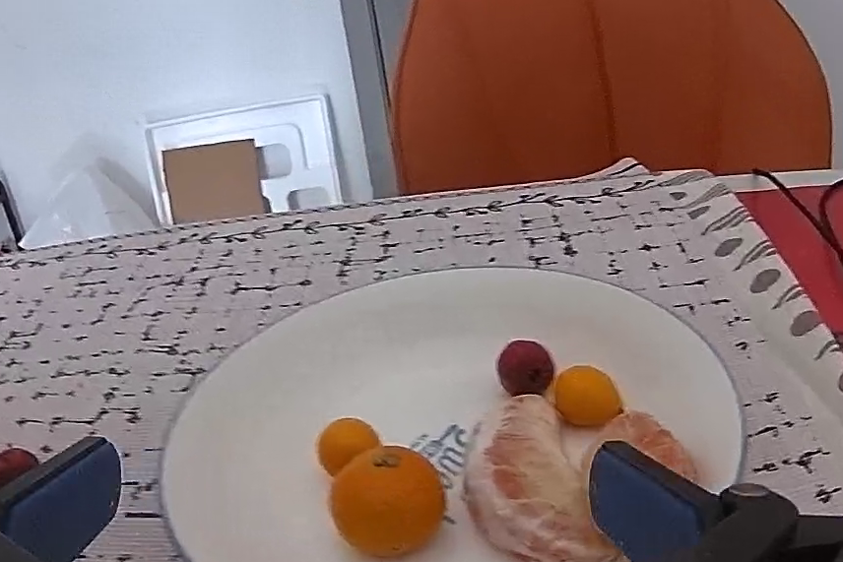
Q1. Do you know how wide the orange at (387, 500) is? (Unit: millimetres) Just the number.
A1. 39

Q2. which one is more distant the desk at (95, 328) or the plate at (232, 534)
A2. desk

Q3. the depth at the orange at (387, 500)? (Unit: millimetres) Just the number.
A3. 228

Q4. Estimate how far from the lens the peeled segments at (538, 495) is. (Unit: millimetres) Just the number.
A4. 228

